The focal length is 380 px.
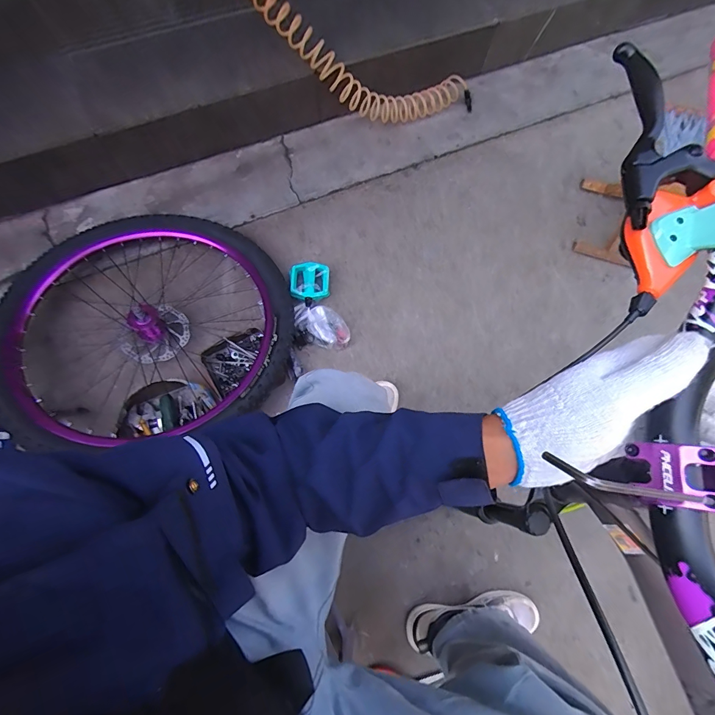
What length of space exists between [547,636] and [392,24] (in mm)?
1556

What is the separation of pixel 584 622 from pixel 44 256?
4.869ft

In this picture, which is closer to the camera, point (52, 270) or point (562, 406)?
point (562, 406)

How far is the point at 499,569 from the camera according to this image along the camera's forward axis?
871 mm

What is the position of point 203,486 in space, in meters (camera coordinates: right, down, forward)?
(-0.112, 0.095, 0.280)

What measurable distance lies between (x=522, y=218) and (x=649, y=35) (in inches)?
35.74

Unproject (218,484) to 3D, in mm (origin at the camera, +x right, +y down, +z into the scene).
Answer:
(-109, 100, 300)

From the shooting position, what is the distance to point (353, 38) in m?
0.992

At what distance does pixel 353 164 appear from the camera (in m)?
1.118

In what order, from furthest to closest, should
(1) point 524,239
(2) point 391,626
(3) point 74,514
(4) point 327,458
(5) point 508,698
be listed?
1. (1) point 524,239
2. (2) point 391,626
3. (5) point 508,698
4. (4) point 327,458
5. (3) point 74,514

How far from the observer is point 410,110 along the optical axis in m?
1.143

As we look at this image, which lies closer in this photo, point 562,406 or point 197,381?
point 562,406

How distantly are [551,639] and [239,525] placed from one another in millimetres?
855

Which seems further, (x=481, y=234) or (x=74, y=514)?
(x=481, y=234)

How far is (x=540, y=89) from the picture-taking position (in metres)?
1.218

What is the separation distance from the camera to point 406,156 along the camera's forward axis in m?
1.123

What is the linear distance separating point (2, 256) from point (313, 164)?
87.4cm

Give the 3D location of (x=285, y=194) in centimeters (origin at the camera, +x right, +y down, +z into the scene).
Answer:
(-20.3, -46.1, 108.0)

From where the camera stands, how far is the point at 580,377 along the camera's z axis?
0.838 ft

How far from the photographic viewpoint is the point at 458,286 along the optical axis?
1020 mm

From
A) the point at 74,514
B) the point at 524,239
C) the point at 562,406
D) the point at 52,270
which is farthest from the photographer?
the point at 524,239

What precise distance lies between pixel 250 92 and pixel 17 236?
29.33 inches

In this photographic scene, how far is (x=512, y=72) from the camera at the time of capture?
1.232 meters
